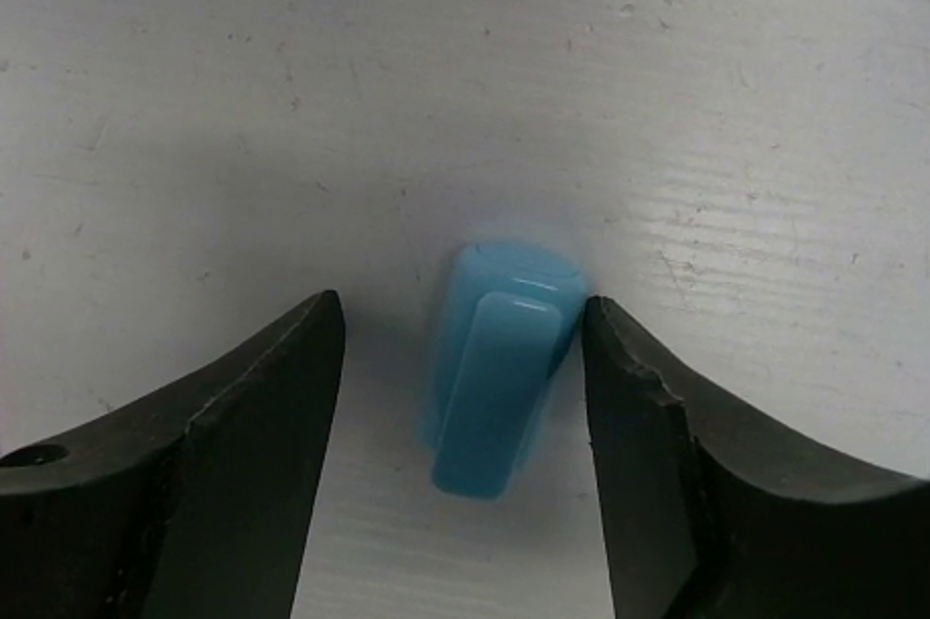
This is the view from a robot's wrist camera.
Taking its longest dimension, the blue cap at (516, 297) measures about 0.051 m.
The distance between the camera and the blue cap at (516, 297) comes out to 0.139 m.
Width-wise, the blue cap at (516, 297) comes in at 0.022 m.
